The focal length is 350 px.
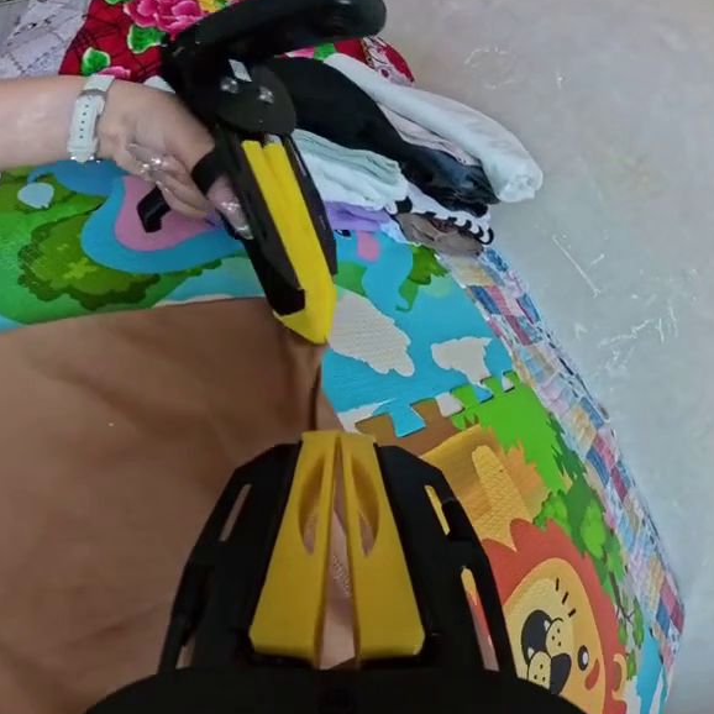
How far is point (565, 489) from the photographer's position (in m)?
0.55

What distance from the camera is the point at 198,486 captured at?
0.769ft

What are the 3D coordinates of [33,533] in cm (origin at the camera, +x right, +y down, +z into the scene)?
(-22.6, 10.7, 15.3)

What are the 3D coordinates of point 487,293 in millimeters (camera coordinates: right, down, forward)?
(346, -180, 906)

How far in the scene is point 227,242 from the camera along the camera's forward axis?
0.48 metres

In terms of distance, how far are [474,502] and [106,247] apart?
0.57 m

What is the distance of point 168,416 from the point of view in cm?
25.8

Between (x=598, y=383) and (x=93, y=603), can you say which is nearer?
(x=93, y=603)

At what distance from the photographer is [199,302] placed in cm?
34.8

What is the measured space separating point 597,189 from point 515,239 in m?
0.31

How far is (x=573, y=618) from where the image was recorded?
0.37 m

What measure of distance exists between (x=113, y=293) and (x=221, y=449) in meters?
0.23

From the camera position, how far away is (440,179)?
711 millimetres

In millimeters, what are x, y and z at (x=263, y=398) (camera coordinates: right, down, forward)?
(-87, 36, 314)

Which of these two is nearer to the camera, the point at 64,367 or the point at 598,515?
the point at 64,367

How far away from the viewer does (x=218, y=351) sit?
1.056ft

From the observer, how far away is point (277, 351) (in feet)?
1.17

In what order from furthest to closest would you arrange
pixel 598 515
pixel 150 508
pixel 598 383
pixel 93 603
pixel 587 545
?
pixel 598 383, pixel 598 515, pixel 587 545, pixel 150 508, pixel 93 603

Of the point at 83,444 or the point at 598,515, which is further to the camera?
the point at 598,515

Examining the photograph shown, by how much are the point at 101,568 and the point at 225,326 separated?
0.25 metres

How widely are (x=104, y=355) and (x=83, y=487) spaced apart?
121mm

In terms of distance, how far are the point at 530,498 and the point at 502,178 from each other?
1.997 ft

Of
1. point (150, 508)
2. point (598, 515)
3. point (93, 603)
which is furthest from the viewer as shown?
point (598, 515)
